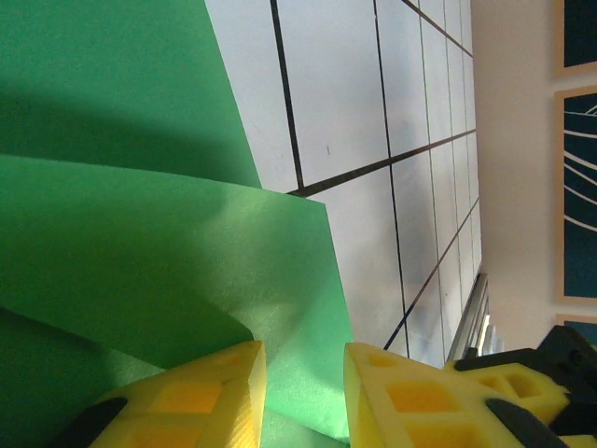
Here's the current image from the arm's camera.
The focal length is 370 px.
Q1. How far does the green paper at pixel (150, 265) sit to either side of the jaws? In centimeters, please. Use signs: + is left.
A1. 2.9

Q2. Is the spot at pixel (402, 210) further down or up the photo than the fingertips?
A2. up

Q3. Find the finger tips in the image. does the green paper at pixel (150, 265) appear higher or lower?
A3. higher

